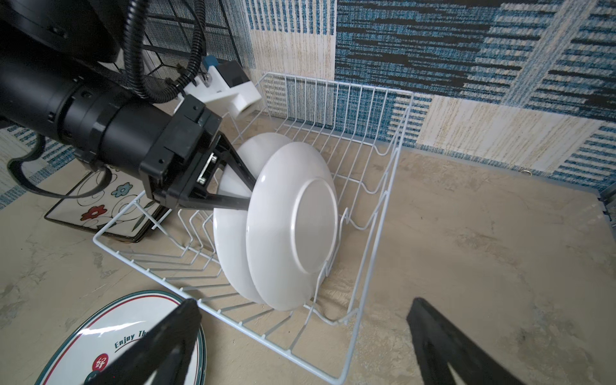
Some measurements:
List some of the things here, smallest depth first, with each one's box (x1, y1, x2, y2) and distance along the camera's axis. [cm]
- square plate with flowers: [45, 168, 167, 242]; 40.0 cm
- white wire dish rack: [93, 73, 414, 384]; 55.0 cm

